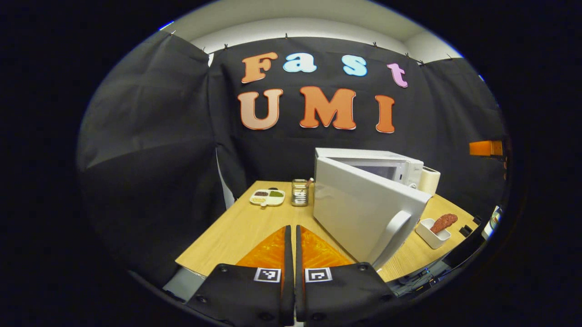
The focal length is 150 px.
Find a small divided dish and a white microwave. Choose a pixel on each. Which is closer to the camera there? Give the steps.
Small divided dish: pixel (265, 198), depth ≈ 68.6 cm
White microwave: pixel (388, 165), depth ≈ 43.4 cm
Depths: 43.4 < 68.6
Closer to the camera: white microwave
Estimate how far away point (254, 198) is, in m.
0.673
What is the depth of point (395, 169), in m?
0.442
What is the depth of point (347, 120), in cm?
85.5
